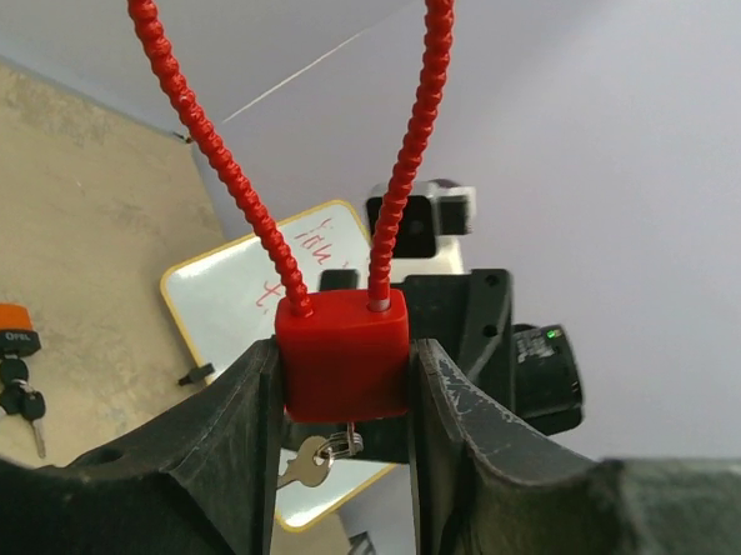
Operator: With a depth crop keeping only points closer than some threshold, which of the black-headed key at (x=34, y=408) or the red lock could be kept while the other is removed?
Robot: the red lock
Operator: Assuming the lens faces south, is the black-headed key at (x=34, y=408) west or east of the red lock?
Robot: east
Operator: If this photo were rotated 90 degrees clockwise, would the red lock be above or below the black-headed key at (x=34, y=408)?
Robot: below
